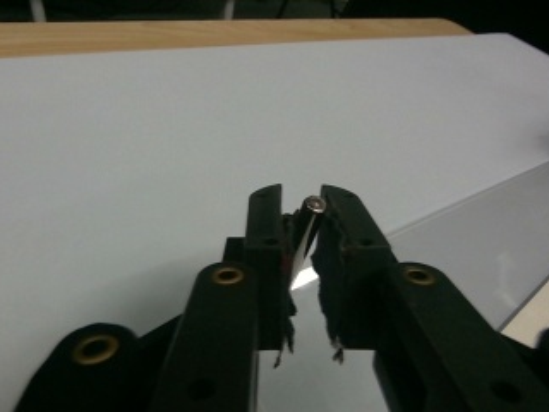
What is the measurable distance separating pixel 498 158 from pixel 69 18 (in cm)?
180.4

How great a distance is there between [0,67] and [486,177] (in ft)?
0.987

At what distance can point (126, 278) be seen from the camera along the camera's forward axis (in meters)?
0.137

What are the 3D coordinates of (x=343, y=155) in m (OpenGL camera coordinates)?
(0.042, 0.030, -0.225)

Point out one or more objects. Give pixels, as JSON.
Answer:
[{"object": "small silver metal pin", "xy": [309, 225]}]

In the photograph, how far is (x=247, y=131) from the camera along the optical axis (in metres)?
0.219

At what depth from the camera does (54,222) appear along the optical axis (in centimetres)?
14.6

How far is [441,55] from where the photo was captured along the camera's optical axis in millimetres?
395

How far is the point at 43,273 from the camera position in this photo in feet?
0.427

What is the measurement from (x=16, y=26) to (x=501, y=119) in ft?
1.289

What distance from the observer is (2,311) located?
0.118 meters

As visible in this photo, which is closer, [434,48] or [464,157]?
[464,157]

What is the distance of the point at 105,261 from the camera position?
0.139 meters

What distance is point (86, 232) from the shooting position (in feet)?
0.480

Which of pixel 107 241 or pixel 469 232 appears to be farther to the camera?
pixel 469 232

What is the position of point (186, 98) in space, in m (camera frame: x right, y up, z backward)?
(-0.054, 0.066, -0.227)

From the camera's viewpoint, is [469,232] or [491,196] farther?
[491,196]

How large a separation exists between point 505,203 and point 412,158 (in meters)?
0.061
